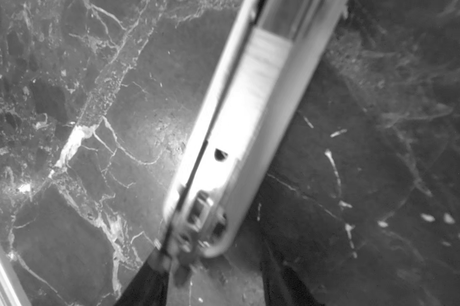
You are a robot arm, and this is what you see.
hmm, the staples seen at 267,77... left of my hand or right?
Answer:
Right
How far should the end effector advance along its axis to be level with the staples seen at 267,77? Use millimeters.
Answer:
15 millimetres
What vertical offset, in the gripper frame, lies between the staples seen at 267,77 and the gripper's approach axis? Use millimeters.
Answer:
71 millimetres up
